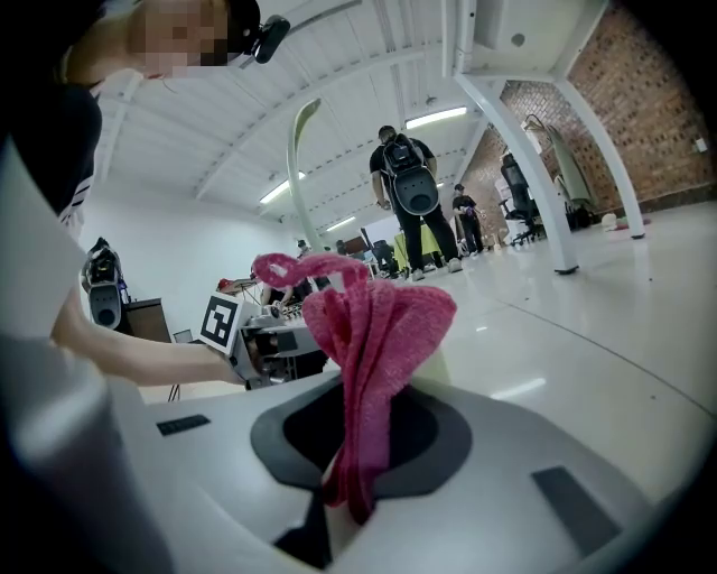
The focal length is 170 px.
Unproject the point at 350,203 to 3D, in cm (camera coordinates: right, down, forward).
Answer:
(-43.8, -287.7, 545.8)

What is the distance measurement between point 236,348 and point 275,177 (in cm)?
366.6

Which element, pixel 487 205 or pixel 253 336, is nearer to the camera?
pixel 253 336

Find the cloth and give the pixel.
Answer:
[374,325]

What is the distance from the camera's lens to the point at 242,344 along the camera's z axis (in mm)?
149

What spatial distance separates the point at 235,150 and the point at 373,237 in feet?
18.33

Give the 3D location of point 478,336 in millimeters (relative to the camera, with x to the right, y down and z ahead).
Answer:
(190, 82, 238)

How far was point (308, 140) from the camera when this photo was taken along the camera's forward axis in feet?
8.04

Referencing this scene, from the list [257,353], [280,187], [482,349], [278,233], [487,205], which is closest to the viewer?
[257,353]

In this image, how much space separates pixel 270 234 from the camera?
14.038ft

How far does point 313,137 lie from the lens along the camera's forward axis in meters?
2.41

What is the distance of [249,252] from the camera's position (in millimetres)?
3461

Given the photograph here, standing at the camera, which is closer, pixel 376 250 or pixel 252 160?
pixel 252 160

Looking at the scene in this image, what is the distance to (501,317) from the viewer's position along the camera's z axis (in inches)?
10.28

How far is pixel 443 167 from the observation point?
4450 mm

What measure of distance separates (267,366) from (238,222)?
4.50m

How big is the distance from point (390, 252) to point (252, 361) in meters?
4.80

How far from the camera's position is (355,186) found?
4549mm
